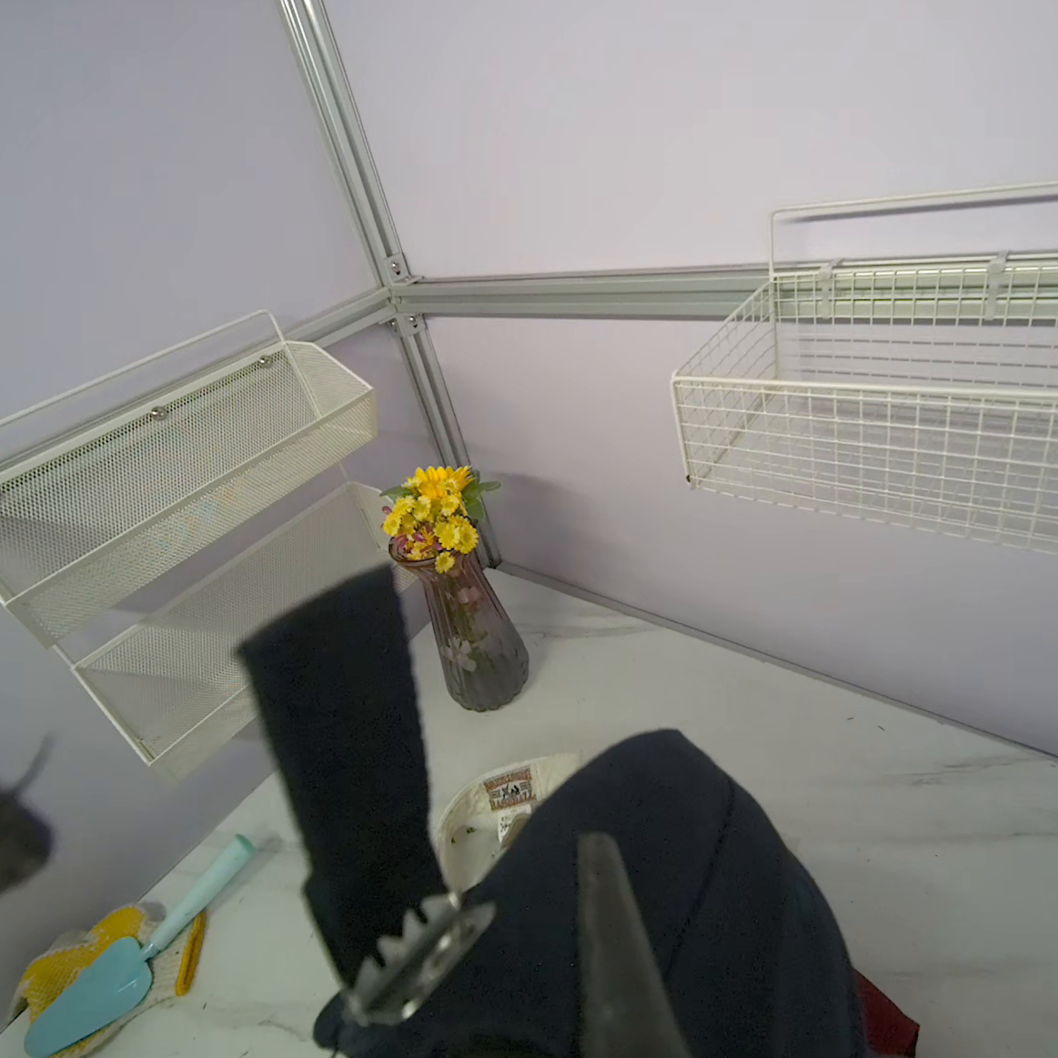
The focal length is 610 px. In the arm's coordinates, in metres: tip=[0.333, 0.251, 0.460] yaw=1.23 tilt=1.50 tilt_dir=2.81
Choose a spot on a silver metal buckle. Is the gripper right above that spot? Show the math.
Silver metal buckle: pixel (428, 951)
Going straight down, the gripper lands: below the picture
Offset right in the picture ≈ -0.015 m
Offset up in the picture ≈ -0.016 m (measured in the arm's xy plane; from this camera angle, the point appears above the landing spot)
Picture right, in the arm's axes = (cos(yaw), sin(yaw)) = (cos(1.23), sin(1.23)) = (0.334, 0.942)
Picture up, in the arm's axes = (-sin(yaw), cos(yaw)) = (-0.942, 0.334)
Move = offset right × picture right + offset up × picture up = -0.015 × (0.334, 0.942) + (-0.016) × (-0.942, 0.334) = (0.010, -0.019) m
New position = tip + move = (0.333, 0.251) + (0.010, -0.019) = (0.343, 0.232) m
Length of the move = √(0.010² + (-0.019)²) = 0.021 m
Lined up (within 0.02 m)? 0.021 ≥ 0.02, so no
